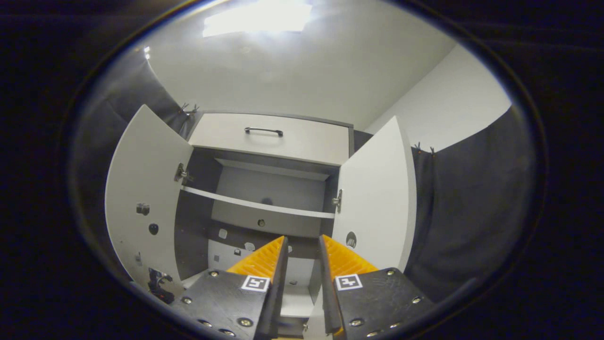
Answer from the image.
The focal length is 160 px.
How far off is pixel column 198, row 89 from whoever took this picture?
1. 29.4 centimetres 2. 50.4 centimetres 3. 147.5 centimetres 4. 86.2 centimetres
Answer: 3.
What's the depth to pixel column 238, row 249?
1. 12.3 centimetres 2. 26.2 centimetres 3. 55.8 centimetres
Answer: 3.
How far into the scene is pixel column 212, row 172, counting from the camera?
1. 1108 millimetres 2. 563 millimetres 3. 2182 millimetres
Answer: 2.
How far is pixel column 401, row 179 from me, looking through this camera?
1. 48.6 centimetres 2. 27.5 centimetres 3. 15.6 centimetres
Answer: 3.
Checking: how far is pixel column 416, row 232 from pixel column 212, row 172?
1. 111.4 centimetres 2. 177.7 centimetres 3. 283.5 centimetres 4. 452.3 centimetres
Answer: 1.
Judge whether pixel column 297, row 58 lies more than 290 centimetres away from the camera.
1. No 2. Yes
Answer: 1.
